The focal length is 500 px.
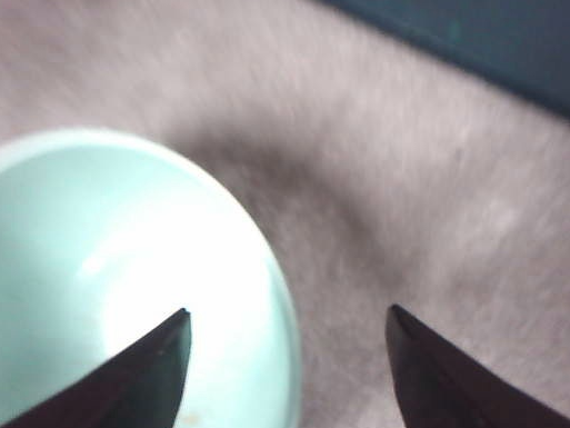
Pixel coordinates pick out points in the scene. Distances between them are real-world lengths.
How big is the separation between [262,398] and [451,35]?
0.135 metres

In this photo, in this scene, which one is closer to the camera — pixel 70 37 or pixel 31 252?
pixel 31 252

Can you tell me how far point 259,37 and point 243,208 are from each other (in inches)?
2.54

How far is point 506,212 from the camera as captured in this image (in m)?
0.161

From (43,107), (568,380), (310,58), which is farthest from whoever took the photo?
(43,107)

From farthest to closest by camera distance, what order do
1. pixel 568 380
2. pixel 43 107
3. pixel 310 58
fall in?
pixel 43 107, pixel 310 58, pixel 568 380

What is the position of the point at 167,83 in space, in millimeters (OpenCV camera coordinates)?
(-45, -50, 192)

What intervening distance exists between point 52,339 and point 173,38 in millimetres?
120

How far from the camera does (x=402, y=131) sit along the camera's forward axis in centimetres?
17.1

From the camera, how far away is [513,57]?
0.530ft

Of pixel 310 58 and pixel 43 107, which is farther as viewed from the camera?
pixel 43 107

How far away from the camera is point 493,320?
15.9 centimetres

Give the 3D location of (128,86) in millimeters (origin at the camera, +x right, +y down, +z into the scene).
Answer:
(-61, -50, 195)

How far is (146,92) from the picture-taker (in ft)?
0.634

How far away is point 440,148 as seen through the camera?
0.550ft

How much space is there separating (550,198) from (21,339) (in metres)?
0.180

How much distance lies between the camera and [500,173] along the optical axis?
0.534ft

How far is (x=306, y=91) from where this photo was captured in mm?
180

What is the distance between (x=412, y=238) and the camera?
0.546 ft

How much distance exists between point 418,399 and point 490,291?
73mm

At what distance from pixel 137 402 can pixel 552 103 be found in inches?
5.76

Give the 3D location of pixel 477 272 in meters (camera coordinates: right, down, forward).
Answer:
(0.062, 0.019, 0.161)

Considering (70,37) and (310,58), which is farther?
(70,37)
